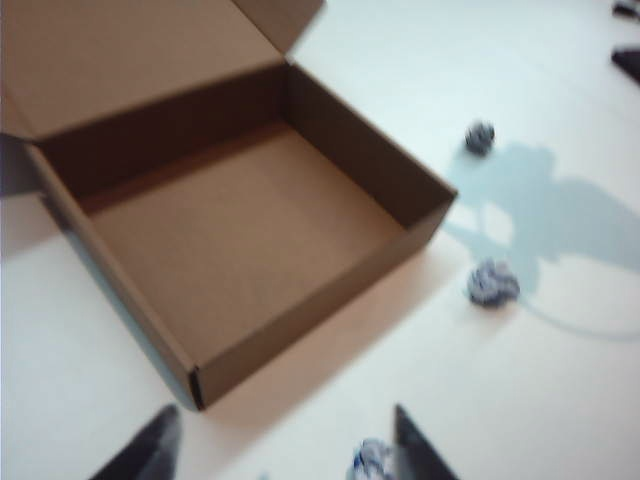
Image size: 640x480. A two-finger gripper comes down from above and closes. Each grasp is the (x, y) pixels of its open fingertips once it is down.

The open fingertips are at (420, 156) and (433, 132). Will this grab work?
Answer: No

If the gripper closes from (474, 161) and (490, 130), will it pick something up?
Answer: Yes

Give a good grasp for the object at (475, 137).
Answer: [[456, 148], [499, 137]]

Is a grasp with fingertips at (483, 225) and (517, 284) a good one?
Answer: No

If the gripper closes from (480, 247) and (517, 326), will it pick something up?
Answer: Yes

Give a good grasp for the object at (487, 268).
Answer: [[461, 263], [526, 313]]

